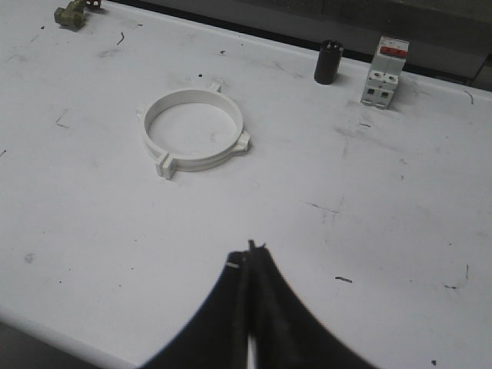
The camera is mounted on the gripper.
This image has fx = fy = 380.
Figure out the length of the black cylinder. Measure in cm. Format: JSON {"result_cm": 5.6}
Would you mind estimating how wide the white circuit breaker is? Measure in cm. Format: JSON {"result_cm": 3.6}
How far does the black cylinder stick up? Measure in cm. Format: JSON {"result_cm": 5.4}
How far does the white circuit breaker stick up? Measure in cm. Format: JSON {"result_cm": 7.5}
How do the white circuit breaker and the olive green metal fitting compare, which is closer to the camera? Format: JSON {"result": "white circuit breaker"}
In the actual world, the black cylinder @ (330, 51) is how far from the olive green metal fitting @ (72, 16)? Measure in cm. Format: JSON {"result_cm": 38.8}
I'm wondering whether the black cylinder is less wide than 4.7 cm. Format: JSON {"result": true}
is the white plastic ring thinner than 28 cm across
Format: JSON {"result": true}
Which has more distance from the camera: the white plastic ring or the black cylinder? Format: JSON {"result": "black cylinder"}
